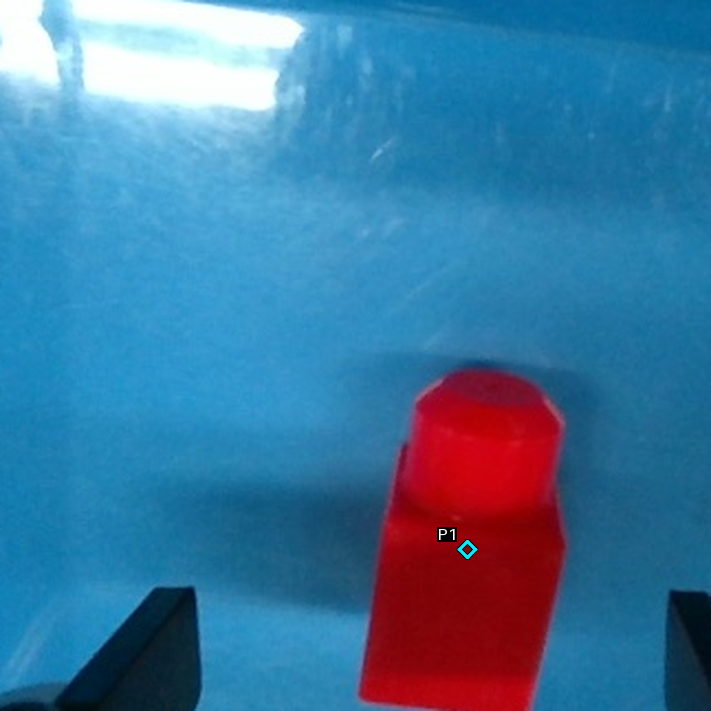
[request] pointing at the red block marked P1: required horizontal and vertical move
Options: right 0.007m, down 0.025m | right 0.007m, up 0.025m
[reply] right 0.007m, up 0.025m
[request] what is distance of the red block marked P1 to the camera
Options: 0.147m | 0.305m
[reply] 0.147m
